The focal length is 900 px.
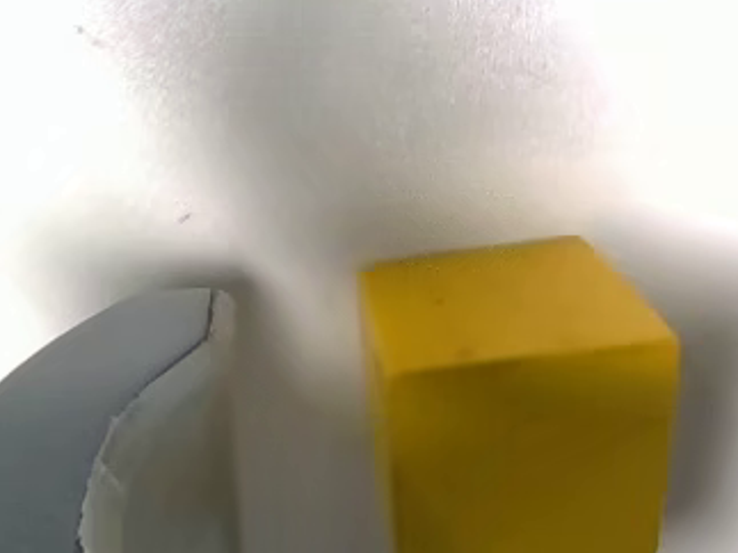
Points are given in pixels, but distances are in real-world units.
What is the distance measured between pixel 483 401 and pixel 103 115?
7.6cm

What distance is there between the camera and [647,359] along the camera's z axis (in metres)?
0.129

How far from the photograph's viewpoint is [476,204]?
0.522ft

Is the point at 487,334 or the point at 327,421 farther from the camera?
the point at 327,421

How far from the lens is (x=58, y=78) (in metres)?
0.142

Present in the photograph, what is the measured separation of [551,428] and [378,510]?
0.062m

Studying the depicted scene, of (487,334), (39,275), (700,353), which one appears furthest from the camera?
(700,353)

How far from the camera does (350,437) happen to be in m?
0.175

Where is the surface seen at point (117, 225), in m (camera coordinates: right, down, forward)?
(-0.043, -0.009, 0.152)

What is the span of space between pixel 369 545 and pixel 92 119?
0.102m

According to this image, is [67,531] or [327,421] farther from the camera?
[327,421]

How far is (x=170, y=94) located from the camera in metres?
0.145

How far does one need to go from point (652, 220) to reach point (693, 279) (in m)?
0.015

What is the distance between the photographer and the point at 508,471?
5.22 inches

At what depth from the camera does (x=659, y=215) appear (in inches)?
6.46

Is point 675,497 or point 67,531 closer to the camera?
point 67,531

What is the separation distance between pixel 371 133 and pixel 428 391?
0.156 feet

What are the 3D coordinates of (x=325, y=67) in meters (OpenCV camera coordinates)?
(-0.007, -0.033, 0.147)

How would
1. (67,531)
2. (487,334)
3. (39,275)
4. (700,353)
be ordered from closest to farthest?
(67,531) < (487,334) < (39,275) < (700,353)

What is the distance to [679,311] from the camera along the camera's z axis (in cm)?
17.2

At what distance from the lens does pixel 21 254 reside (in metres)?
0.152

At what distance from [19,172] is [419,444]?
8.0 cm

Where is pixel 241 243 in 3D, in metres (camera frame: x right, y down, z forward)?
(-0.022, -0.006, 0.156)
